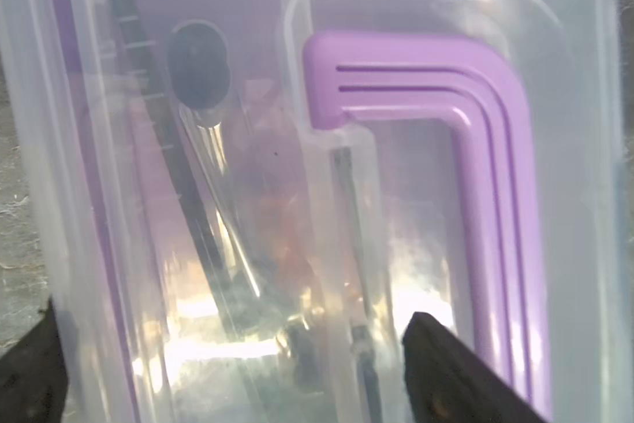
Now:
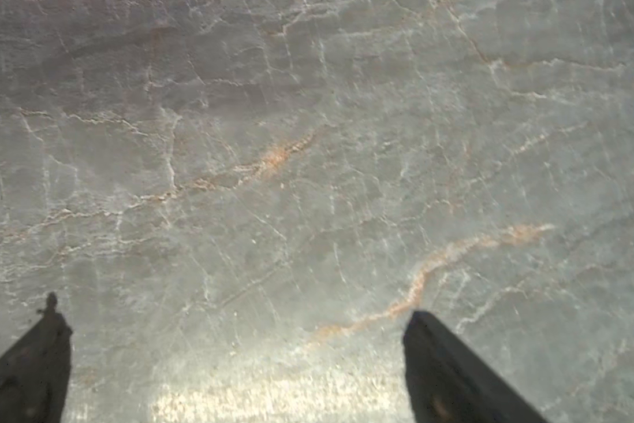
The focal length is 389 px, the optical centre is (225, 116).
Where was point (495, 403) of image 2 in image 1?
on the gripper
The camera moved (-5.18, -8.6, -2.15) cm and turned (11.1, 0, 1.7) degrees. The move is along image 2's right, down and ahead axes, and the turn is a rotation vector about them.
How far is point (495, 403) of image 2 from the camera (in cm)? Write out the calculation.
Same point in image 1: it moves with the camera, so can't triangulate
Depth ≈ 6.6 cm
